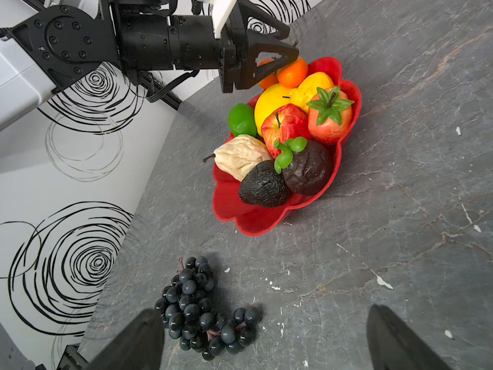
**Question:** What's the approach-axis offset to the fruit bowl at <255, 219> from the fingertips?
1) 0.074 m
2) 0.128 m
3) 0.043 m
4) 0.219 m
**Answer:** 4

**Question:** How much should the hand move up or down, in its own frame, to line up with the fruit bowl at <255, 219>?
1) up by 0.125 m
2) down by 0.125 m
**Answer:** 2

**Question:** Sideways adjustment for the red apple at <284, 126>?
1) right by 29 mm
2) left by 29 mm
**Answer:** 1

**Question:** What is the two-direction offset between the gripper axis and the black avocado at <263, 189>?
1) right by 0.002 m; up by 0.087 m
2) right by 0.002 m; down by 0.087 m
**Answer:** 2

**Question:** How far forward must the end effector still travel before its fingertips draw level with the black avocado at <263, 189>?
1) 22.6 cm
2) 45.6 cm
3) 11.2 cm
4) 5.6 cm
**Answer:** 1

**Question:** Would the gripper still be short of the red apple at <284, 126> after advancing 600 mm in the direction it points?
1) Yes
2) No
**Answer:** 2

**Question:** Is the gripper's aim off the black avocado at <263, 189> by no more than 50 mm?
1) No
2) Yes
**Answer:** 1

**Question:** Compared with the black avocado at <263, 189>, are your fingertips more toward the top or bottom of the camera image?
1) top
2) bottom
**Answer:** 2

